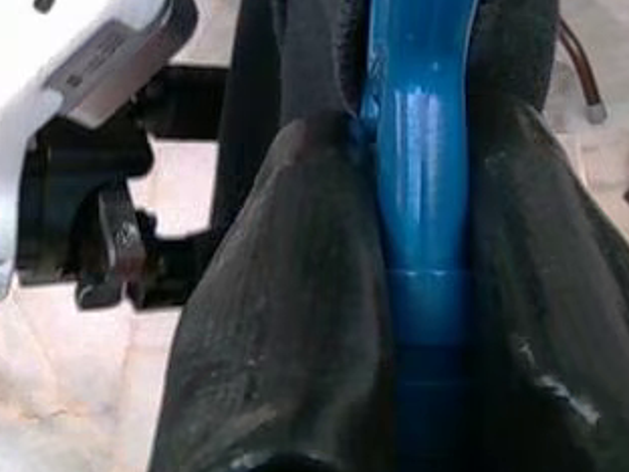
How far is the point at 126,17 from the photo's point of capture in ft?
0.597

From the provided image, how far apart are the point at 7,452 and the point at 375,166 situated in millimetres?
933

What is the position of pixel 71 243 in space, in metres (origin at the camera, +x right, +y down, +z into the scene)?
(-0.070, 0.002, 0.237)

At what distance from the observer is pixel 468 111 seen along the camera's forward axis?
78mm

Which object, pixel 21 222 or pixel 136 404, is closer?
pixel 21 222

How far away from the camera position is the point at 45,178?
22.5 centimetres

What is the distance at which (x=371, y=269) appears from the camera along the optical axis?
6.5 cm

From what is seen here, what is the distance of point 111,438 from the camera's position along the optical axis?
0.921 metres

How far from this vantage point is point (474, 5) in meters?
0.070

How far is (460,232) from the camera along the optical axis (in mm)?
71

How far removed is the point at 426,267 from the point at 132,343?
94.1cm

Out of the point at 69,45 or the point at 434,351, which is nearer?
the point at 434,351

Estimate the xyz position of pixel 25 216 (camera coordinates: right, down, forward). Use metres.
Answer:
(-0.080, -0.005, 0.227)

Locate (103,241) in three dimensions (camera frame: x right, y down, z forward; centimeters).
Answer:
(-5.9, 0.1, 23.2)

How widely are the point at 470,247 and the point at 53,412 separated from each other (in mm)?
935

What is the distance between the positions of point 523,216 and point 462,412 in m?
0.017

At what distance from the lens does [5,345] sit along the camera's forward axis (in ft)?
3.178

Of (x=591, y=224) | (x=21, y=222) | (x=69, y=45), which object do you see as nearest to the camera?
(x=591, y=224)

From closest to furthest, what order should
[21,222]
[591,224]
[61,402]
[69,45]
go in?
1. [591,224]
2. [69,45]
3. [21,222]
4. [61,402]

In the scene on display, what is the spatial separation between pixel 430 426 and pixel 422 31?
0.033 meters

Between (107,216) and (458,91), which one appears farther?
(107,216)

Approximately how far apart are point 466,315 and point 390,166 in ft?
0.047

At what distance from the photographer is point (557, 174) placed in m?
0.072
